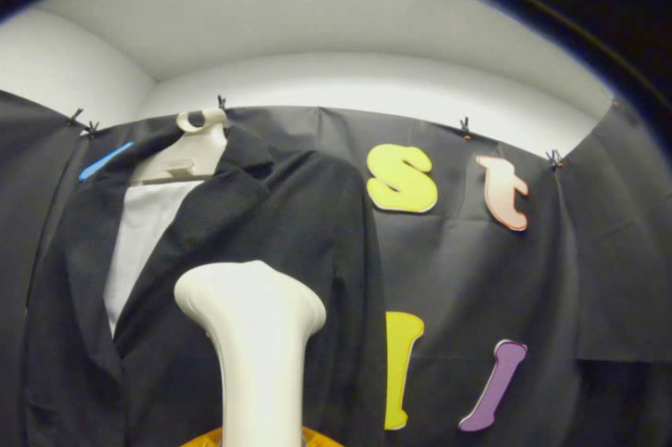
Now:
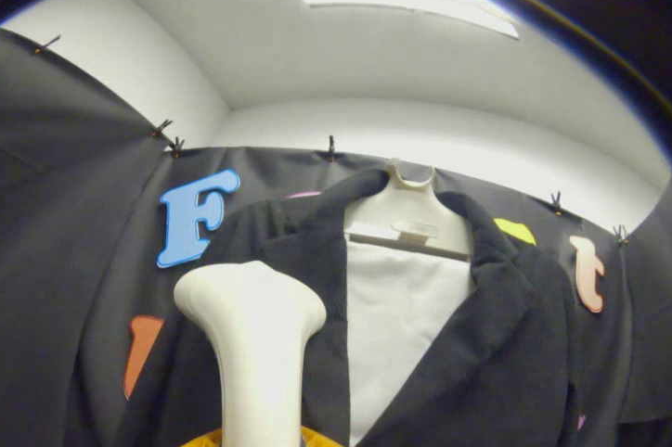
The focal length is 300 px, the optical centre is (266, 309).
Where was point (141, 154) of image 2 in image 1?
[59, 143]
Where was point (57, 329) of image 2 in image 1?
[5, 307]
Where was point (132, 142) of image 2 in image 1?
[49, 135]
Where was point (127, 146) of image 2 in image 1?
[46, 140]
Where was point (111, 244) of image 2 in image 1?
[40, 227]
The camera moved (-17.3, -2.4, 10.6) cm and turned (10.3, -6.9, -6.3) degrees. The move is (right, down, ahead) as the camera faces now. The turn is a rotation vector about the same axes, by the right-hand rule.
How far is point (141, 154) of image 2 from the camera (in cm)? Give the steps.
In image 1: (59, 143)
Lens distortion: too large to triangulate
Estimated depth ≈ 84.7 cm
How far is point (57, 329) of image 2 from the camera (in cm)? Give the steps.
In image 1: (5, 307)
Lens distortion: too large to triangulate
Estimated depth ≈ 57.6 cm
